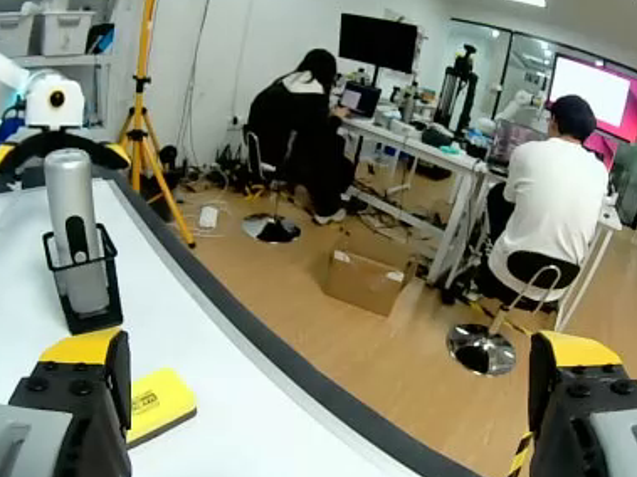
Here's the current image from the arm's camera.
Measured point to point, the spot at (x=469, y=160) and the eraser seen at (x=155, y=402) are 179.3 cm apart.
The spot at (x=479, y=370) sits 141.5 cm from the camera.
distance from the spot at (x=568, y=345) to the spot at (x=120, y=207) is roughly 67.7 cm
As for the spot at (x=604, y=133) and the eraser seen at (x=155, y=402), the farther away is the spot at (x=604, y=133).
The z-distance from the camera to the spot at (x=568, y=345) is 7.7 cm.
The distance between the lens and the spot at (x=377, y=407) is 120.8 cm.
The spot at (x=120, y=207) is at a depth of 58.7 cm.
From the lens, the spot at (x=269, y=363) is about 37.0 cm away.
